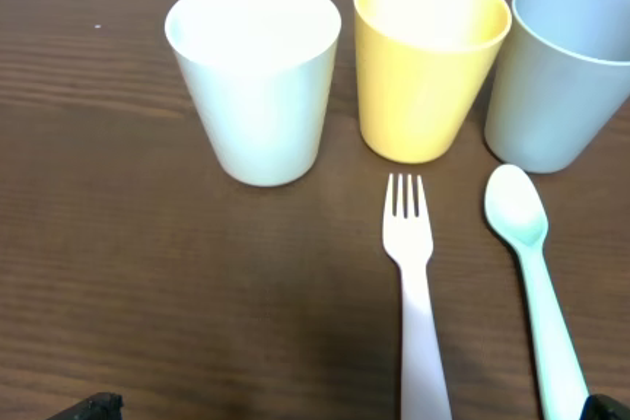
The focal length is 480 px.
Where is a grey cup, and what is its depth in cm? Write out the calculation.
Location: (589, 40)
Edge pixels: (512, 30), (612, 113)
Size in pixels = √((612 − 512)² + (113 − 30)²) = 130 px
Physical size ≈ 6.7 cm
Depth = focal length × physical size / size in pixels = 480 × 6.7 / 130 = 24.7 cm
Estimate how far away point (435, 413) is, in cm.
19.6
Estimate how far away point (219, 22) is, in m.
0.237
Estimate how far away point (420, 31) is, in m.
0.269
